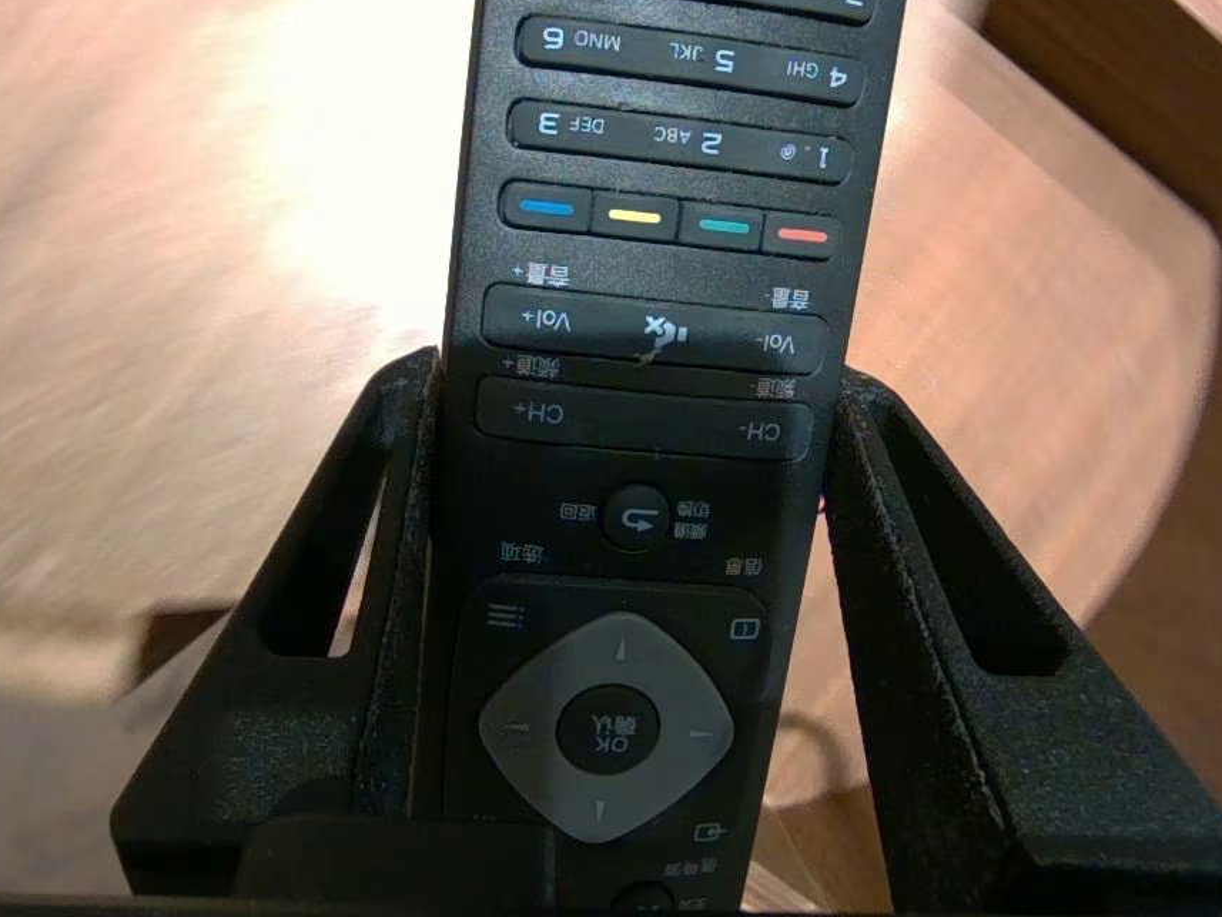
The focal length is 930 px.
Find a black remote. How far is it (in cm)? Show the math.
Pixel: (689, 9)
Opposite edges: (445, 368), (833, 408)
Apparent size = sqrt((833 - 445)**2 + (408 - 368)**2) = 390 px
Actual size ~ 4.2 cm
Depth = focal length * actual size / apparent size = 930 * 4.2 / 390 = 10.0 cm
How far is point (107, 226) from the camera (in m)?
0.209
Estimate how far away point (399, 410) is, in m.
0.100
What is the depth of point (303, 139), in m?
0.211
